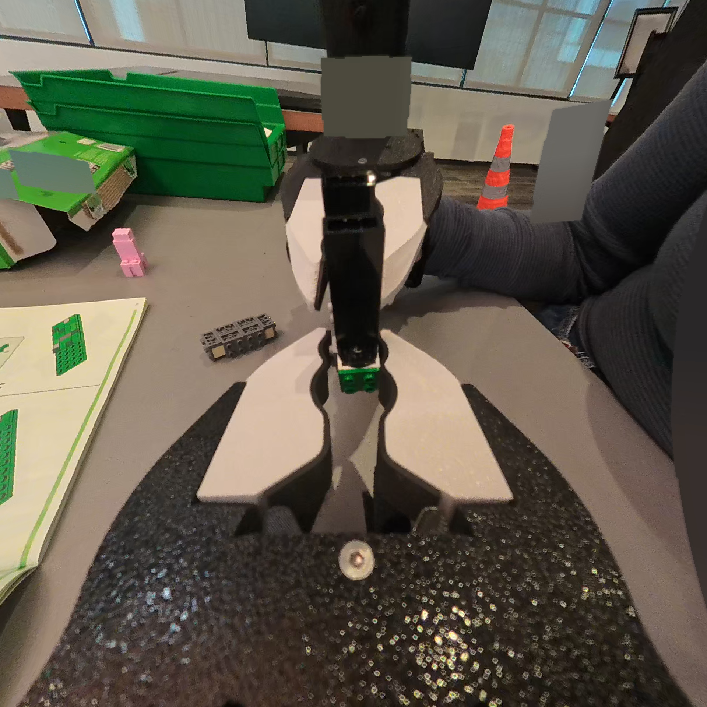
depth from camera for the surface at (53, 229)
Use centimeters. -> 33.3 cm from the camera.
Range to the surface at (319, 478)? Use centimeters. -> It's roughly 7.2 cm from the lens.
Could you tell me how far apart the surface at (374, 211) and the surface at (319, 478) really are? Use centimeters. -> Roughly 7.5 cm in a straight line.
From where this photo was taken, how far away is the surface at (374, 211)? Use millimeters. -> That's 86 mm.
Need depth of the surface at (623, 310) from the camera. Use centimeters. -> Maybe 23.9 cm.
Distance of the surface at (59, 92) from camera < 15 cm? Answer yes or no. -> no
